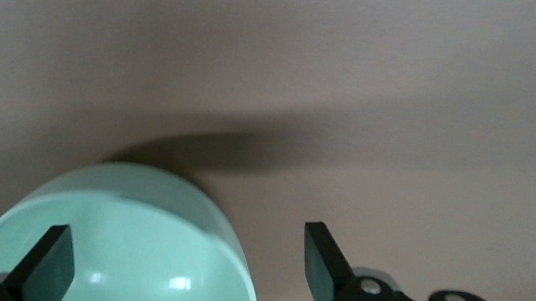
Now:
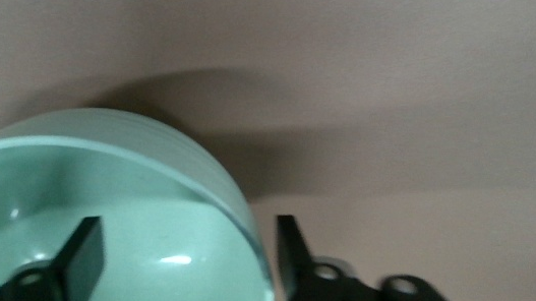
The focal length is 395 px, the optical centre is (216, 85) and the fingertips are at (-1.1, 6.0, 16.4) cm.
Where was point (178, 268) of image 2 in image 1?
[179, 291]
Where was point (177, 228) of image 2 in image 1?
[179, 257]
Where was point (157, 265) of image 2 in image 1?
[161, 288]
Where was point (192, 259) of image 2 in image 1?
[191, 283]
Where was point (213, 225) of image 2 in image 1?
[209, 255]
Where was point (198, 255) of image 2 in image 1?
[196, 278]
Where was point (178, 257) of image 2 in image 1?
[179, 281]
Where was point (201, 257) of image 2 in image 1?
[199, 280]
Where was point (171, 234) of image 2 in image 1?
[173, 262]
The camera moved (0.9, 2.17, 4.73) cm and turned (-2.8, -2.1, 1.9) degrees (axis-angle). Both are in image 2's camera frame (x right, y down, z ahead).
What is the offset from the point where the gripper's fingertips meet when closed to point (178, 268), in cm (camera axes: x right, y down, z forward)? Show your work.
Same point in image 1: (179, 291)
Lens distortion: small
With the camera's turn undone = (179, 291) rotated by (2.8, 2.1, -1.9) degrees = (201, 267)
Shift in x = 201 − 178 = 23 px
Pixels from centre = 201 − 216 = -15 px
Depth = (focal length × move right − pixels from centre × move ahead) ÷ shift = (395 × 0.9 − (-15) × 4.73) ÷ 23 = (355.5 − (-70.95)) ÷ 23 = 426.45 ÷ 23 = 18.5 cm
Right of the camera = (x − centre x) × depth ÷ focal length = (178 − 216) × 18.5 ÷ 395 = -1.8 cm
Down from the camera = (y − centre y) × depth ÷ focal length = (268 − 85) × 18.5 ÷ 395 = 8.6 cm
From the fingertips = (right, down, depth) − fingertips = (-1.8, 8.6, 18.5) − (-1.1, 6.0, 16.4) = (-0.7, 2.6, 2.1) cm
Would the fingertips close on that exact spot? no
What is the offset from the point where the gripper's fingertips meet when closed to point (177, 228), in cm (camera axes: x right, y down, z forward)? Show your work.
Same point in image 1: (179, 257)
Lens distortion: small
With the camera's turn undone = (179, 257) rotated by (2.8, 2.1, -1.9) degrees = (199, 235)
Shift in x = 199 − 177 = 22 px
Pixels from centre = 199 − 216 = -17 px
Depth = (focal length × move right − pixels from centre × move ahead) ÷ shift = (395 × 0.9 − (-17) × 4.73) ÷ 22 = (355.5 − (-80.41)) ÷ 22 = 435.91 ÷ 22 = 19.8 cm
Right of the camera = (x − centre x) × depth ÷ focal length = (177 − 216) × 19.8 ÷ 395 = -2.0 cm
Down from the camera = (y − centre y) × depth ÷ focal length = (228 − 85) × 19.8 ÷ 395 = 7.2 cm
From the fingertips = (right, down, depth) − fingertips = (-2.0, 7.2, 19.8) − (-1.1, 6.0, 16.4) = (-0.9, 1.2, 3.4) cm
Would the fingertips close on that exact spot? no
